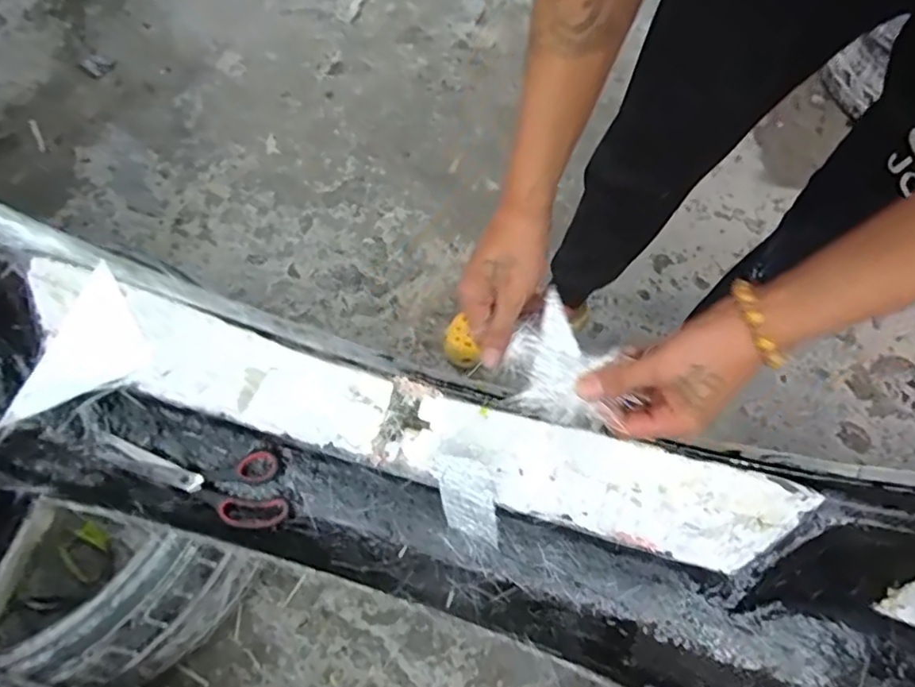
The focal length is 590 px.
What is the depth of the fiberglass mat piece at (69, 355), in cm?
65.8
